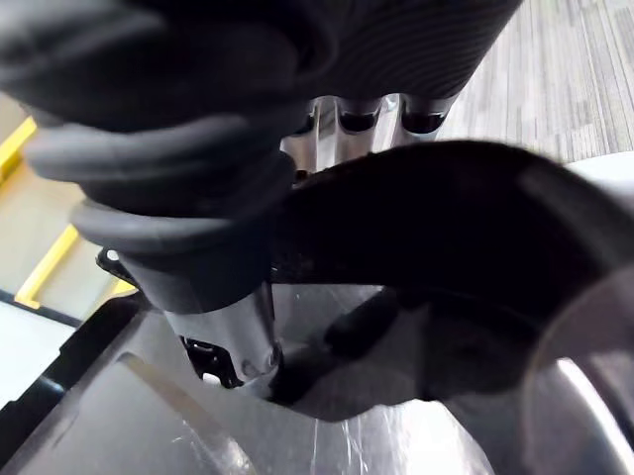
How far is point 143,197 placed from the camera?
4.7 cm

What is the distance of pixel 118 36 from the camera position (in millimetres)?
31

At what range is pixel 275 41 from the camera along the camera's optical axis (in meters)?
0.038

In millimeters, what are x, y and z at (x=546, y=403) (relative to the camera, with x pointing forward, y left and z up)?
(101, -81, -53)

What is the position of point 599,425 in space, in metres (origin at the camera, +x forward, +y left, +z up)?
(0.093, -0.093, -0.057)

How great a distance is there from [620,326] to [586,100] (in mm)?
839

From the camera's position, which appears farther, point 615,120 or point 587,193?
point 615,120

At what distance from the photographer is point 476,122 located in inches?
33.16

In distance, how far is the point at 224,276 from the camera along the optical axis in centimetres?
6.1

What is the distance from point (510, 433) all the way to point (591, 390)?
0.031 metres

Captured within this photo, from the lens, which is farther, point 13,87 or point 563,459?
point 563,459

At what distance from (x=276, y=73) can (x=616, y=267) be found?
119mm

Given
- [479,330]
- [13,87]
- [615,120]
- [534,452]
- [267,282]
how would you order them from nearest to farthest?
[13,87], [267,282], [534,452], [479,330], [615,120]

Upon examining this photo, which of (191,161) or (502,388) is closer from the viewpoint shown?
(191,161)

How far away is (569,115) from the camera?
66.9 centimetres

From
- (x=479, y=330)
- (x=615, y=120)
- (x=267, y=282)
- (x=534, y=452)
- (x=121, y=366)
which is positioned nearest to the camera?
(x=267, y=282)

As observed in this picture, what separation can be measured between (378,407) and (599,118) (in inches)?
33.02

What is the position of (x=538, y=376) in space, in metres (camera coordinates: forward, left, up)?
(0.105, -0.081, -0.046)

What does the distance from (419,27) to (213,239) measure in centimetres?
5.0

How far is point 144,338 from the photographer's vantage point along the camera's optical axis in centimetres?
18.8

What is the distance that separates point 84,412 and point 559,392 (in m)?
0.216

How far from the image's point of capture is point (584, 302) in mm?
99

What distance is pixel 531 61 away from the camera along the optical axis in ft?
2.655
